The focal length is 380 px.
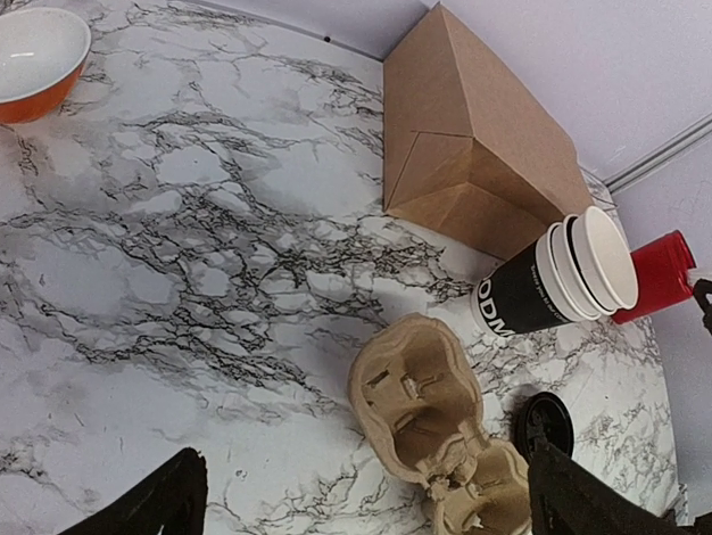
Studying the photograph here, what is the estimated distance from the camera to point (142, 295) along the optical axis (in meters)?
0.226

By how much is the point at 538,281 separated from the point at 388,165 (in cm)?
18.4

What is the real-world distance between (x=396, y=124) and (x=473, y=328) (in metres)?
0.222

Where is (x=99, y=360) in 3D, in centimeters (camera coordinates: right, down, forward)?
(-15.9, 5.6, 19.6)

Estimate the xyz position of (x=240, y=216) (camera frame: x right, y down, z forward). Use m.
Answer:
(-0.088, -0.039, 0.284)

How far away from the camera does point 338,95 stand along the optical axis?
0.398 metres

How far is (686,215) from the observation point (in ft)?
2.071

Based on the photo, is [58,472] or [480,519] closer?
[58,472]

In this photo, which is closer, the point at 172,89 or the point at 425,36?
the point at 172,89

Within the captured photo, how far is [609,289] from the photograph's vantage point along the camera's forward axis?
0.239 m

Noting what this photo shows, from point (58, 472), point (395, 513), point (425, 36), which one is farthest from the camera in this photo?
point (425, 36)

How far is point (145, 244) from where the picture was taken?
0.784 ft

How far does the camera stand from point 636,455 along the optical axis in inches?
17.06

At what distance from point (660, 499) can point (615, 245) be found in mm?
546

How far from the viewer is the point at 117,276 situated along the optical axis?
0.726 feet

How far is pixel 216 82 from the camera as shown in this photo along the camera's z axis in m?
0.323

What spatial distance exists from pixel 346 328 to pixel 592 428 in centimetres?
36.3

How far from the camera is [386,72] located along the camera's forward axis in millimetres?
454

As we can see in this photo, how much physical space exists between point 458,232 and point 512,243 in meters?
0.071

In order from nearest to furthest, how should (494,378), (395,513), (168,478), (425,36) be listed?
1. (168,478)
2. (395,513)
3. (494,378)
4. (425,36)

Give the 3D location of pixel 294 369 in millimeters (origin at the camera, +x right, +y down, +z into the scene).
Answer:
(-43, 71, 258)

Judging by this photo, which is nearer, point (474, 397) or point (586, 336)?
point (474, 397)

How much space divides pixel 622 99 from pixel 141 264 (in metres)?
0.784
